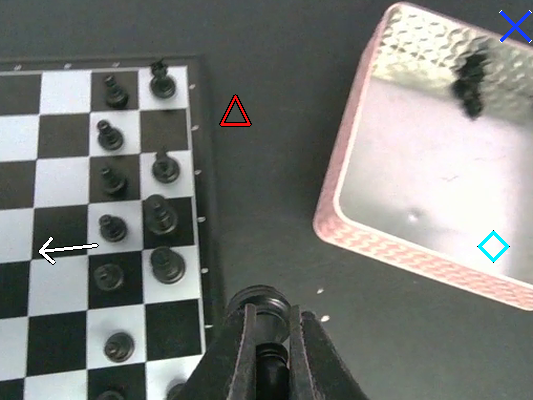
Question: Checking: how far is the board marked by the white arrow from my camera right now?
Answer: approx. 241mm

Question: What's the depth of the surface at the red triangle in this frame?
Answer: approx. 299mm

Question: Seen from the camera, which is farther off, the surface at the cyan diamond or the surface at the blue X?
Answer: the surface at the blue X

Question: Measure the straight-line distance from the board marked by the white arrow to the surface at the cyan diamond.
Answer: approx. 300mm

